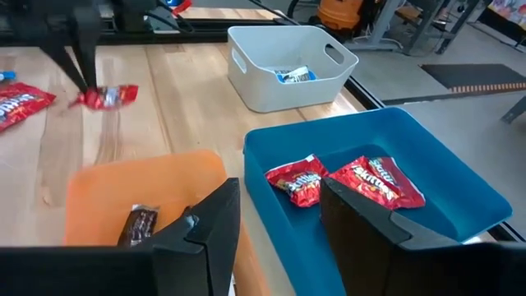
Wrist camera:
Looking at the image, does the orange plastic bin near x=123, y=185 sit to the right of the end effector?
nope

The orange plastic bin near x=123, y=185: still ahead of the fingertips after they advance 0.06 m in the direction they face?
yep

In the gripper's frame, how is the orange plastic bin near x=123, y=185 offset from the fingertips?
left 0.142 m, down 0.067 m, forward 0.127 m

